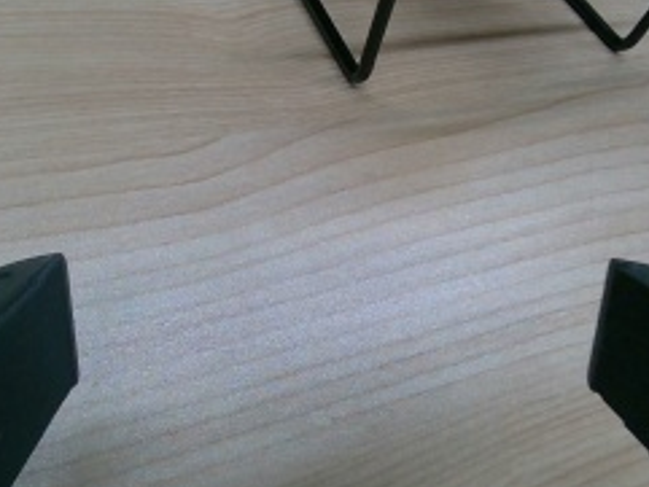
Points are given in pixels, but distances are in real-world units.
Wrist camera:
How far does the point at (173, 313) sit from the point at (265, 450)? My estimate is 3.5 cm.
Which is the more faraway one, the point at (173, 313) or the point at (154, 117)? The point at (154, 117) sits farther back.
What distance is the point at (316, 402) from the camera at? Approximately 12.2 cm.
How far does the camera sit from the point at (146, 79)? I'd estimate 16.0 cm.
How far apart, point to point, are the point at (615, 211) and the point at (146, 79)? Somewhere around 13.8 cm.
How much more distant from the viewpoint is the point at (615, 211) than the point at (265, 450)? Looks like 6.0 cm.
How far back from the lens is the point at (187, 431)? 11.2 cm or so.
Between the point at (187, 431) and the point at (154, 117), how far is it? Straight line: 8.4 cm.
